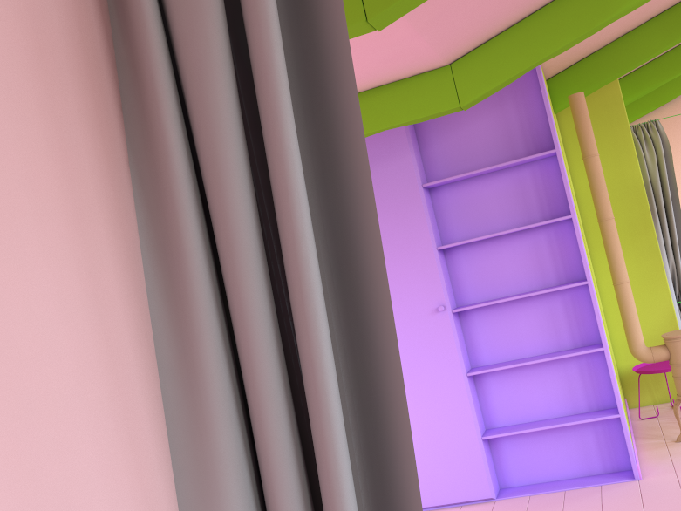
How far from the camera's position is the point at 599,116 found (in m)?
7.29

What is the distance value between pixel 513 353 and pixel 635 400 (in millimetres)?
2295

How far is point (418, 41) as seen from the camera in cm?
412

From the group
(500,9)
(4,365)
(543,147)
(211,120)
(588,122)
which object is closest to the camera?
(4,365)

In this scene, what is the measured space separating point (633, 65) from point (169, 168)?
5999mm

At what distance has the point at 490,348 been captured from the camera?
5.74 metres

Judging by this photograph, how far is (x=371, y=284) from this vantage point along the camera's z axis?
1.07 metres

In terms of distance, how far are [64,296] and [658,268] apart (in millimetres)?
7045

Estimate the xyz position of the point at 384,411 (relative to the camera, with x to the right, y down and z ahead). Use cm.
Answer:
(6, 22, 109)

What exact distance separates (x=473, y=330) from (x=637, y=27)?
113 inches

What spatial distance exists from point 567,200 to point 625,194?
2019 millimetres

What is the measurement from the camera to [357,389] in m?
1.14

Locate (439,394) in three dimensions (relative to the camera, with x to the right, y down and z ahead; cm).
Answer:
(72, 101, 561)

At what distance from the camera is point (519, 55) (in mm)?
4602

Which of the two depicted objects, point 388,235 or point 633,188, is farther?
point 633,188

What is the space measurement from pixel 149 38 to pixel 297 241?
367 millimetres

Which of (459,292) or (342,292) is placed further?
(459,292)

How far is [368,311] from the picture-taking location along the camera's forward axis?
109 cm

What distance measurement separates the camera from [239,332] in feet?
3.47

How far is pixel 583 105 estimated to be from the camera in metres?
5.97

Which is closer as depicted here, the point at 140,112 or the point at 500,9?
the point at 140,112

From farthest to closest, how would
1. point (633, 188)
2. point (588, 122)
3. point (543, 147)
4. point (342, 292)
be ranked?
point (633, 188) > point (588, 122) > point (543, 147) > point (342, 292)

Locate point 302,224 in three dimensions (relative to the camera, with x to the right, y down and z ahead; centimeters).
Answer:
(-5, -4, 101)
